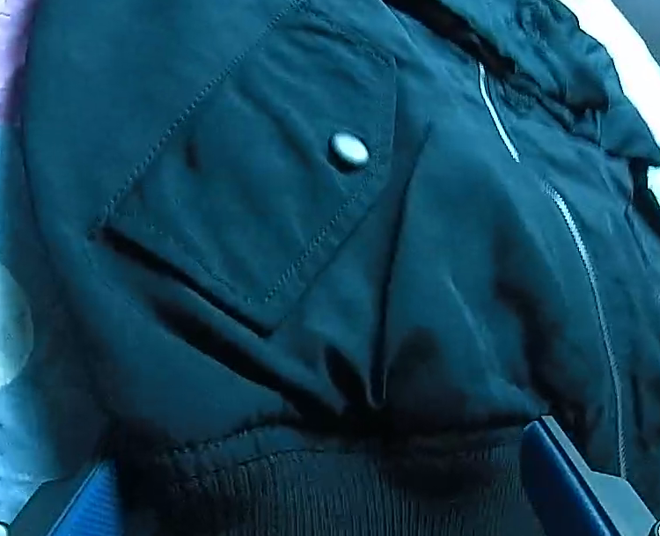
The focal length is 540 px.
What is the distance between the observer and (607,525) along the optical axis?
7.7cm

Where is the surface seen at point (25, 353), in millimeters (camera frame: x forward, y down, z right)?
(119, 20, -75)

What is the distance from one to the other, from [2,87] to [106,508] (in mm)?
121

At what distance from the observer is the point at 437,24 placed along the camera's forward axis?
0.283 metres

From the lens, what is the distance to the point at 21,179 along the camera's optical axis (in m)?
0.132

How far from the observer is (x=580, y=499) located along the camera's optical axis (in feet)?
0.283

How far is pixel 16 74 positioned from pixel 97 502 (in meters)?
0.125

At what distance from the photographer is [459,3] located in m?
0.287

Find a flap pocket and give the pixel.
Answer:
(267, 162)

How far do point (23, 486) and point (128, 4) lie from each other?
5.58 inches

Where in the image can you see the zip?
(583, 250)

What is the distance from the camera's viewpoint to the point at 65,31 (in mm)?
138

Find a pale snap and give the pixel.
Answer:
[348,148]

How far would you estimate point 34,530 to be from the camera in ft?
0.238

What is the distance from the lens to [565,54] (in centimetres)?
39.0

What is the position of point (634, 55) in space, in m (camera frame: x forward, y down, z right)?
(0.761, -0.360, 0.507)
